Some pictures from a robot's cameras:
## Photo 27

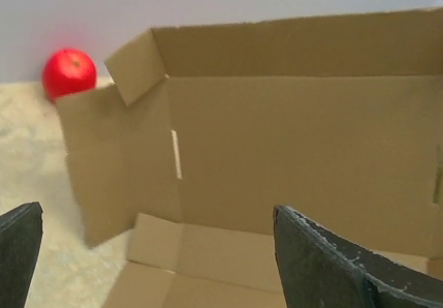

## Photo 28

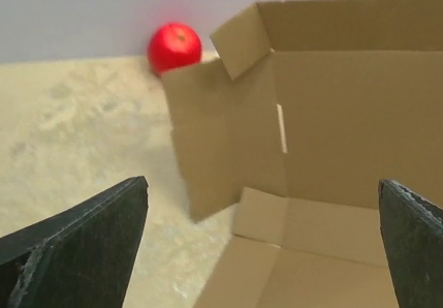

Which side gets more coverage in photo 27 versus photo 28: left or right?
Right.

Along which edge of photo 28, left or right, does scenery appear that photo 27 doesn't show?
Left.

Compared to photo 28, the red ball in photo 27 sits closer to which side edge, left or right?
Left.

